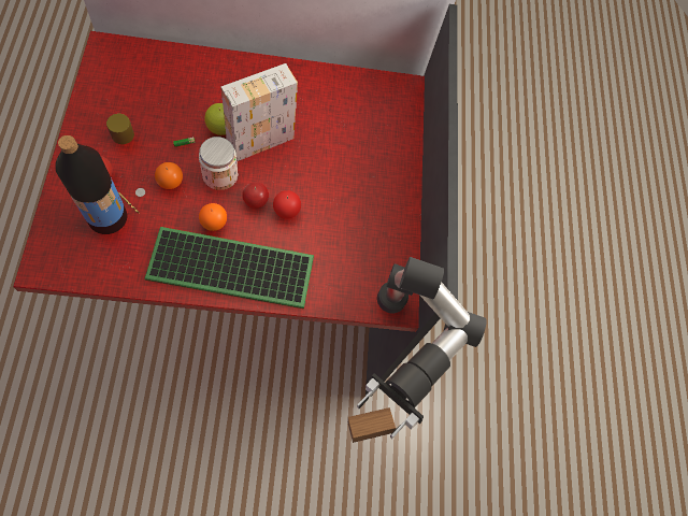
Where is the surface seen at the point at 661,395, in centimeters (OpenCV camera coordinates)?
(118.0, 50.9, 227.1)

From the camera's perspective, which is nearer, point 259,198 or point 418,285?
point 418,285

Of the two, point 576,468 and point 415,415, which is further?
point 576,468

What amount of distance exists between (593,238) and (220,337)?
1.537 meters

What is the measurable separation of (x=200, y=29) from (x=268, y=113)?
0.425 meters

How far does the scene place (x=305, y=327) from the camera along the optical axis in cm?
221.5

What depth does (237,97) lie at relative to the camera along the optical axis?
1.311m

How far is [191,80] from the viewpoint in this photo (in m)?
1.580

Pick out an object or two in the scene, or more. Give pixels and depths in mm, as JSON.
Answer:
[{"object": "bottle", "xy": [90, 186], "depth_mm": 1201}, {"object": "keyboard", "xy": [230, 268], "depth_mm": 1381}, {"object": "cylinder", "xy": [120, 128], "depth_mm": 1442}, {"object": "jar", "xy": [218, 162], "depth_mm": 1370}]

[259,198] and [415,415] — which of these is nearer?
[415,415]

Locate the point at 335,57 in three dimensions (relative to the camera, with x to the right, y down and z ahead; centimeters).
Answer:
(-2.2, -55.5, 169.2)

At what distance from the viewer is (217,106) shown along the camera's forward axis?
58.10 inches

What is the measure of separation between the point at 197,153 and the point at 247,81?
0.261 metres

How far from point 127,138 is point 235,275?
1.448 ft

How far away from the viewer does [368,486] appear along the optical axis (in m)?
2.031

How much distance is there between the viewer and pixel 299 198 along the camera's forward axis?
1435mm

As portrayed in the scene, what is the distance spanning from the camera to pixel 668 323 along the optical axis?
2.388 m

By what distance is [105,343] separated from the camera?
2.112m
